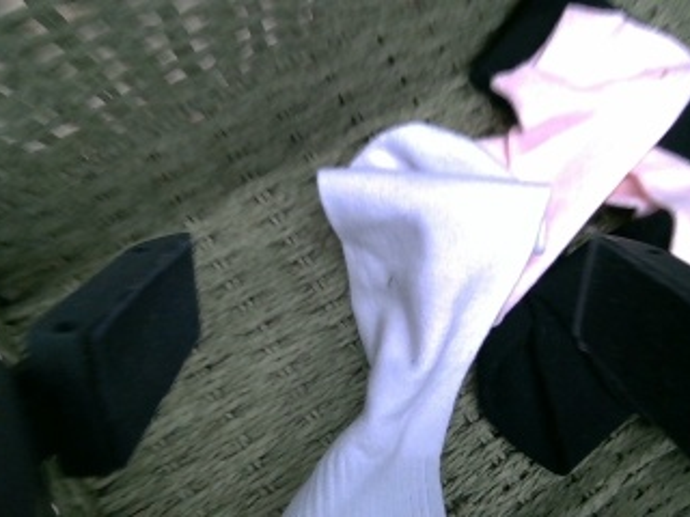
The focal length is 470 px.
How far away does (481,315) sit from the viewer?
156 mm

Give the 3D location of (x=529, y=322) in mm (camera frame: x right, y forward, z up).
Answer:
(74, 185, -26)

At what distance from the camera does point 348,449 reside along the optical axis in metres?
0.150

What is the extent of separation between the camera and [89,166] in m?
0.184

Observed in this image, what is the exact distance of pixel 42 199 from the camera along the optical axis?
182 mm

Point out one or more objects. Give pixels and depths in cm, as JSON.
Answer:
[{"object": "pink sock", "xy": [619, 119], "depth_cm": 18.5}, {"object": "white sock", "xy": [421, 291], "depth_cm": 15.4}]

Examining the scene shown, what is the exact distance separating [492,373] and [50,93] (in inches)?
7.10

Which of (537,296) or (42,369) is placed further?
(537,296)

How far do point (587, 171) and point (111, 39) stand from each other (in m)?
0.172

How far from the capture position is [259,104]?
19.4 cm

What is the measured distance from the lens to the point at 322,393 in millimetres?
185

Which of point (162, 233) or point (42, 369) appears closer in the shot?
point (42, 369)

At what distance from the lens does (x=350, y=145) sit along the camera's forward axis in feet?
0.643

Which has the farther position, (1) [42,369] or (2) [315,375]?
(2) [315,375]

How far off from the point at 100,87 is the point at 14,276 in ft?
0.265

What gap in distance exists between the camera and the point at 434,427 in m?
0.156

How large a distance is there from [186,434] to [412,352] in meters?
0.093

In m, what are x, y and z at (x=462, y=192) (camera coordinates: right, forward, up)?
(0.040, 0.156, 0.022)
